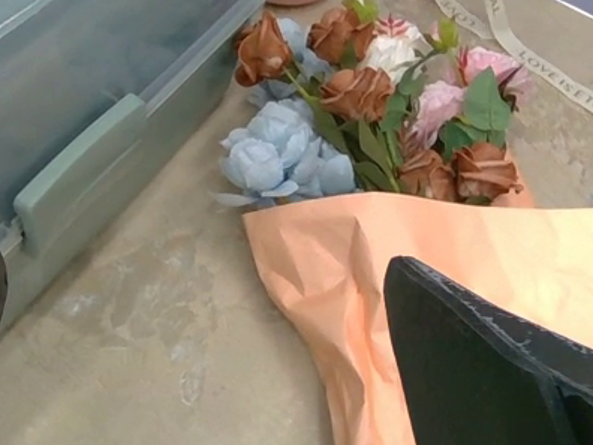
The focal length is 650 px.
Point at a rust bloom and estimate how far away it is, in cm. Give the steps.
Pixel: (262, 50)
Edge pixels: (246, 29), (269, 78)
Apparent size = sqrt((269 - 246)^2 + (78 - 29)^2) = 54 px
Physical size: about 3.8 cm
Distance from the camera = focal length * physical size / apparent size = 650 * 3.8 / 54 = 45.7 cm
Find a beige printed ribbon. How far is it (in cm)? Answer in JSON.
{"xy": [563, 80], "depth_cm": 60.9}
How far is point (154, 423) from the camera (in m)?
0.374
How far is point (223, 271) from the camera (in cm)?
43.9
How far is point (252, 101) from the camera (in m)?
0.524
